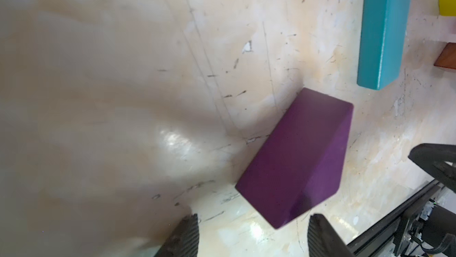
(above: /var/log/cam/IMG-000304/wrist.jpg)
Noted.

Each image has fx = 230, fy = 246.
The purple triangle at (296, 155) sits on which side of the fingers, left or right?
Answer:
right
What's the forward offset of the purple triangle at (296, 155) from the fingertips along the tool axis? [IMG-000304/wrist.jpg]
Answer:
1.7 cm
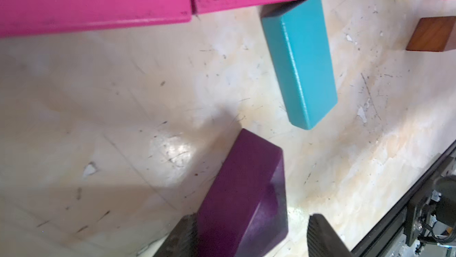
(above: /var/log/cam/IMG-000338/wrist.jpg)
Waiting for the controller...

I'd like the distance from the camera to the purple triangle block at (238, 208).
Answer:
9.6 cm
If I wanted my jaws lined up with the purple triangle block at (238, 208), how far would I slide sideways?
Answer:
0.4 cm to the left
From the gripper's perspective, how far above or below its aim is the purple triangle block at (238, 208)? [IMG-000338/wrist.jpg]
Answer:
0.7 cm up
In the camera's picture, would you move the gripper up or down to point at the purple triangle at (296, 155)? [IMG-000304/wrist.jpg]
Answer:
up
